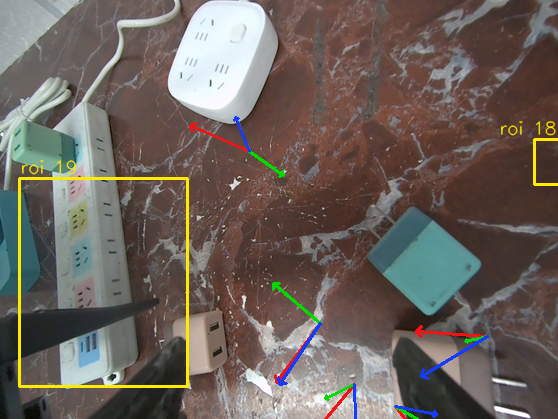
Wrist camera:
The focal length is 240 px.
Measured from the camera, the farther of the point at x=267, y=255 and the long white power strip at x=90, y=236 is the long white power strip at x=90, y=236.
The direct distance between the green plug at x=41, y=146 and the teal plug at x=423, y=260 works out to 38.4 cm.
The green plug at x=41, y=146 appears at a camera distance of 27.8 cm.
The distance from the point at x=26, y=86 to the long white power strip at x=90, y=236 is 42.7 cm.
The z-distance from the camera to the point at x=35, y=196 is 40.3 cm.
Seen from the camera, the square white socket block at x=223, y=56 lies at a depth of 22.2 cm.
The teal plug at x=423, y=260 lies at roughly 13.4 cm from the camera.
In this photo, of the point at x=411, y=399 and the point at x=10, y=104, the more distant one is the point at x=10, y=104.
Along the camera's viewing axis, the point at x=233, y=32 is 21.9 cm out.
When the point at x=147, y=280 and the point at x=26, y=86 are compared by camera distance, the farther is the point at x=26, y=86.
